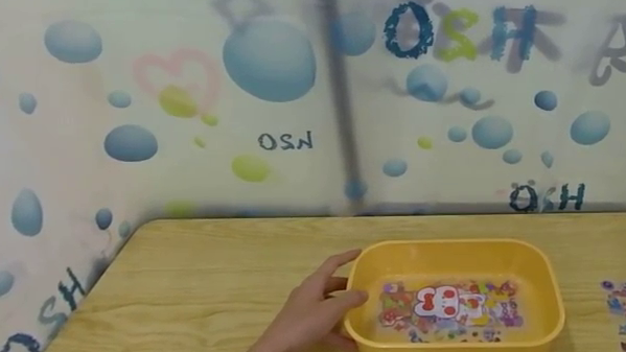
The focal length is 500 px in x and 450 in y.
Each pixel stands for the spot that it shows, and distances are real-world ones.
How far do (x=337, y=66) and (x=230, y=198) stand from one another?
0.306 metres

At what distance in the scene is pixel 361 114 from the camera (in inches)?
27.66

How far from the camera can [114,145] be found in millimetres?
772

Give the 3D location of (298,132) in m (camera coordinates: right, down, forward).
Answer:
(-0.021, -0.068, 0.725)

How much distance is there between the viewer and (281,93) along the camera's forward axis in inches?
26.92

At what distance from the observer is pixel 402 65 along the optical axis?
25.64 inches

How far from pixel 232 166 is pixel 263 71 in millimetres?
187

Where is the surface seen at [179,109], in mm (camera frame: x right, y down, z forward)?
(-181, -104, 732)

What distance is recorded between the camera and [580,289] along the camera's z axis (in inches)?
24.03

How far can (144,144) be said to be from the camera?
2.543 ft

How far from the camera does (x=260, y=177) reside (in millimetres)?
789

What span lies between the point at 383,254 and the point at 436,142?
0.648 ft

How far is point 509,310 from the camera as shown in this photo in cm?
60.3

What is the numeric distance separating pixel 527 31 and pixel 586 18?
0.248ft

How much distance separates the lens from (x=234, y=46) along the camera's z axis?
25.21 inches

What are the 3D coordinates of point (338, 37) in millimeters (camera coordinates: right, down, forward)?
(30, -194, 621)
